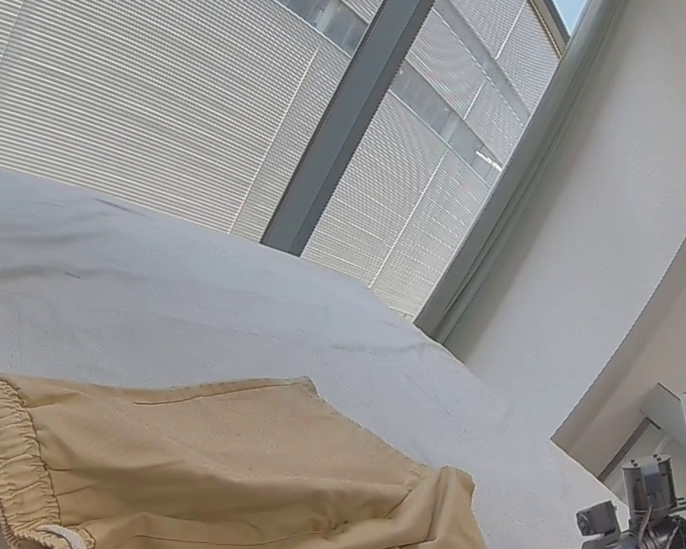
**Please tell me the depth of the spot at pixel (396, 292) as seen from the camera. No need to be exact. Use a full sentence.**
The camera sees the spot at pixel (396, 292) at a depth of 2.2 m.

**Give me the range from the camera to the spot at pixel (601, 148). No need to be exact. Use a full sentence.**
Measured from the camera, the spot at pixel (601, 148) is 2.1 m away.

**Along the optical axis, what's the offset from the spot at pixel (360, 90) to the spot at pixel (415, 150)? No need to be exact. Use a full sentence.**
Depth-wise, the spot at pixel (415, 150) exceeds the spot at pixel (360, 90) by 0.3 m.

